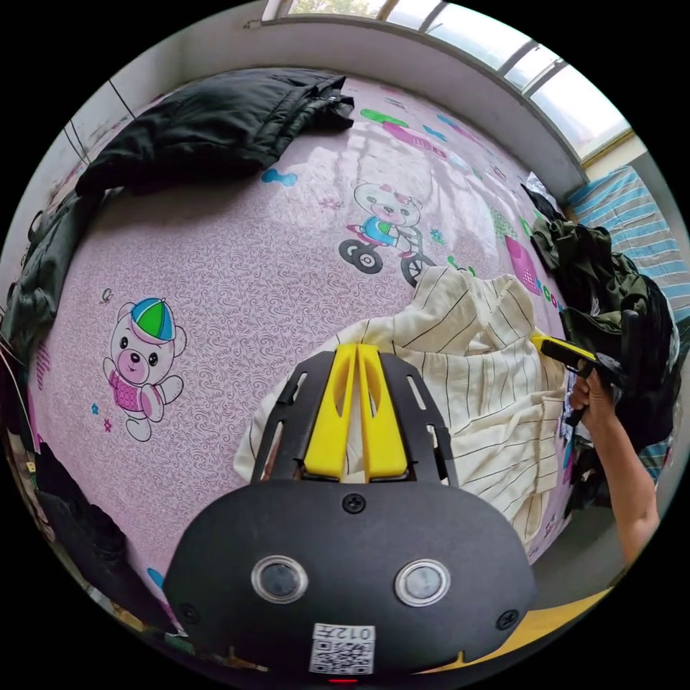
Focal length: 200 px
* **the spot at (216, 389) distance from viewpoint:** 14.4 centimetres
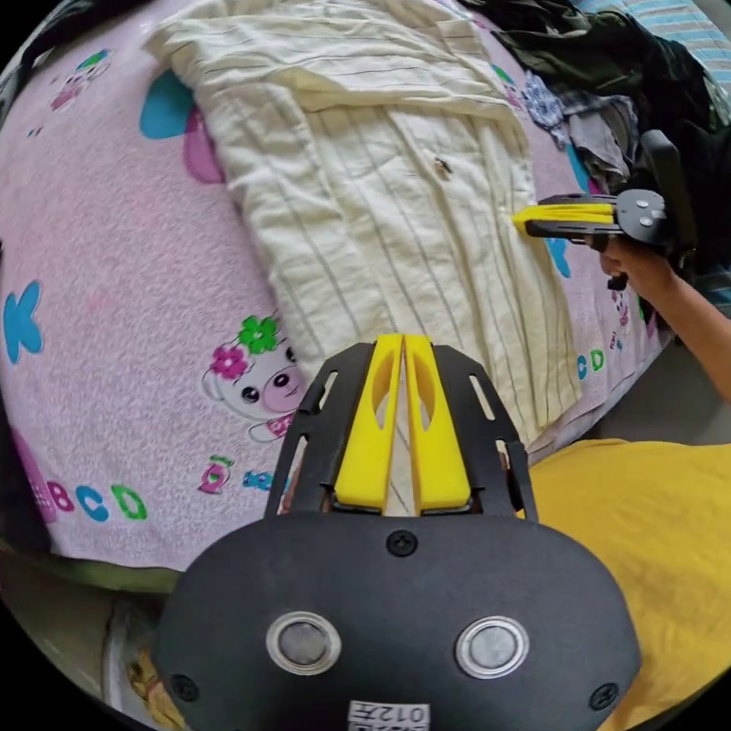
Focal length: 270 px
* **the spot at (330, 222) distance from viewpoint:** 18.0 centimetres
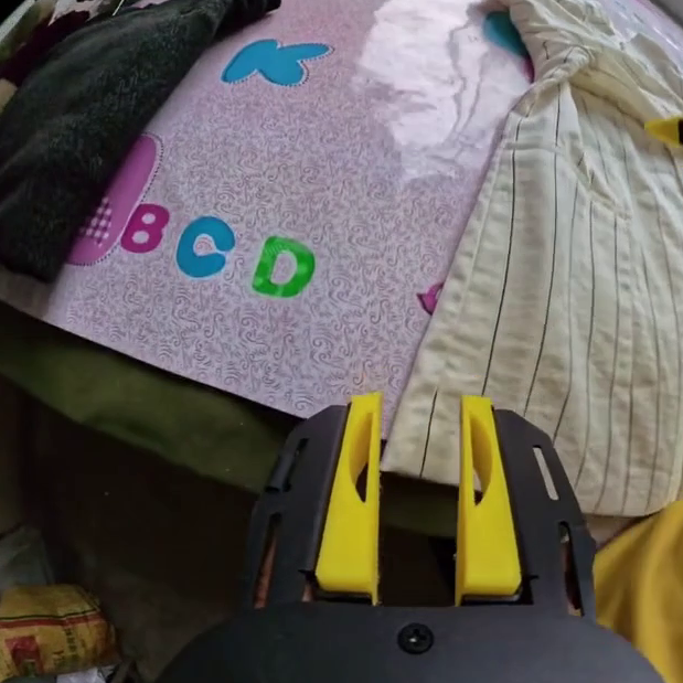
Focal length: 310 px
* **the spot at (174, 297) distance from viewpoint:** 19.6 centimetres
